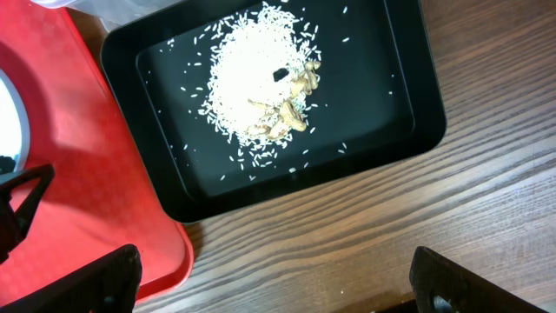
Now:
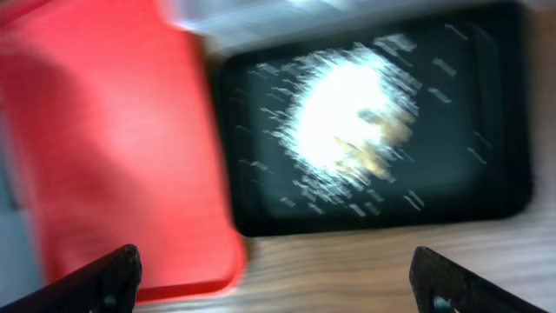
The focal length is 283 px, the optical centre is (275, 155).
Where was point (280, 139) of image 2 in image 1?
[206, 117]
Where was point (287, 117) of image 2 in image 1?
[208, 93]
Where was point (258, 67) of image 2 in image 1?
[166, 44]
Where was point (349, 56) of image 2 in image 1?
[258, 18]
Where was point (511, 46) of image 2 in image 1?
out of view
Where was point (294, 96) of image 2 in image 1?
[211, 69]
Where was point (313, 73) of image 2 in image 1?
[225, 41]
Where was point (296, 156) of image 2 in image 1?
[227, 131]
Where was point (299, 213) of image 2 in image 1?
[241, 187]
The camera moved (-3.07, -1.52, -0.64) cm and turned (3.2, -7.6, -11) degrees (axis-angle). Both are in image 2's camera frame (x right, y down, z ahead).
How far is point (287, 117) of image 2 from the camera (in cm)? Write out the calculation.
Match in image 1: (208, 93)
Lens distortion: small
Without the rotation = (208, 93) rotated by (-3.2, 7.6, 11) degrees = (258, 103)
Disparity in x = 258 - 287 = -29 px
Pixels from centre = 258 - 275 = -17 px
Depth = (focal length * move right - pixels from centre * move ahead) / disparity = (283 * (-3.07) - (-17) * (-0.64)) / (-29) = (-868.81 - 10.88) / (-29) = -879.69 / (-29) = 30.3 cm
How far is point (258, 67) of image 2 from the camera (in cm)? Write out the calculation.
Match in image 1: (166, 44)
Lens distortion: small
Without the rotation = (166, 44) rotated by (-3.2, 7.6, 11) degrees = (229, 51)
Disparity in x = 229 - 258 = -29 px
Pixels from centre = 229 - 275 = -46 px
Depth = (focal length * move right - pixels from centre * move ahead) / disparity = (283 * (-3.07) - (-46) * (-0.64)) / (-29) = (-868.81 - 29.44) / (-29) = -898.25 / (-29) = 31.0 cm
